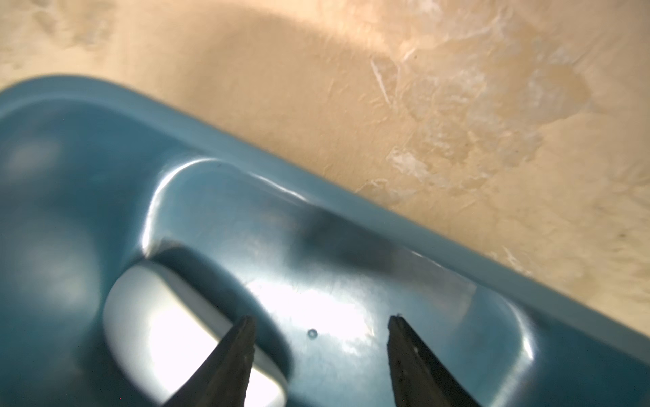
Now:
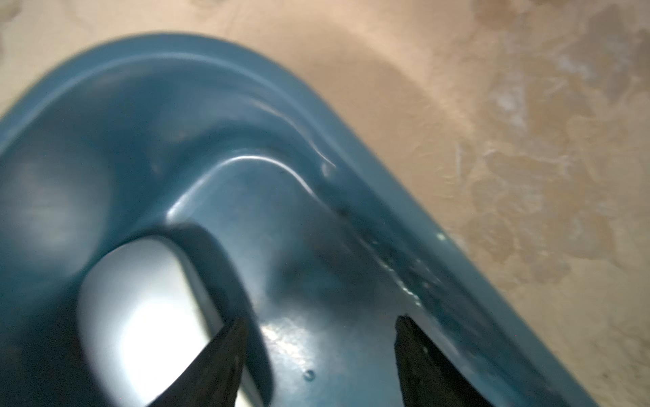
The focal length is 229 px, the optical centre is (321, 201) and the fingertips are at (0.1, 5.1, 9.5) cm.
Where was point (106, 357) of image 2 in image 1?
[138, 366]
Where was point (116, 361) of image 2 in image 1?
[147, 367]
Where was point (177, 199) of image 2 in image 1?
[144, 226]
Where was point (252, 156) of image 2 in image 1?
[188, 163]
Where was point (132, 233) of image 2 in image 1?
[122, 267]
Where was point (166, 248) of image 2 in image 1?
[153, 270]
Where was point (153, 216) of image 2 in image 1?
[132, 246]
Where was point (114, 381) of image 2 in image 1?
[148, 381]
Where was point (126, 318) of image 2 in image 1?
[145, 335]
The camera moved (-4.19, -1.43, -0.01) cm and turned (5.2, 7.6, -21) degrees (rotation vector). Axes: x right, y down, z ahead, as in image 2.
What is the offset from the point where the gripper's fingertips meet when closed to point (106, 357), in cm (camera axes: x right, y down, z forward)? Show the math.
Match in image 1: (138, 366)
Lens distortion: small
Without the rotation = (138, 366) rotated by (-5.2, -7.6, 21) degrees = (2, 326)
Disparity in x = 2 - 106 = -104 px
Pixels from centre = 2 - 321 = -319 px
Depth = (focal length * move right - pixels from centre * move ahead) / disparity = (229 * (-4.19) - (-319) * (-0.01)) / (-104) = (-959.51 - 3.19) / (-104) = -962.7 / (-104) = 9.3 cm
Right of the camera ≈ -8.8 cm
Down from the camera ≈ 5.9 cm
Offset = (right, down, depth) - fingertips = (-8.8, 5.9, 9.3) - (0.1, 5.1, 9.5) = (-8.9, 0.8, -0.2) cm
Between the fingers? no
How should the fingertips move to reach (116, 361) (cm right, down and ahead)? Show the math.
Match in image 1: (147, 367)
Lens distortion: small
Without the rotation = (147, 367) rotated by (-5.2, -7.6, 21) degrees = (13, 330)
Disparity in x = 13 - 116 = -103 px
Pixels from centre = 13 - 321 = -308 px
Depth = (focal length * move right - pixels from centre * move ahead) / disparity = (229 * (-4.19) - (-308) * (-0.01)) / (-103) = (-959.51 - 3.08) / (-103) = -962.59 / (-103) = 9.3 cm
Right of the camera ≈ -8.4 cm
Down from the camera ≈ 6.1 cm
Offset = (right, down, depth) - fingertips = (-8.4, 6.1, 9.3) - (0.1, 5.1, 9.5) = (-8.5, 1.0, -0.2) cm
Between the fingers? no
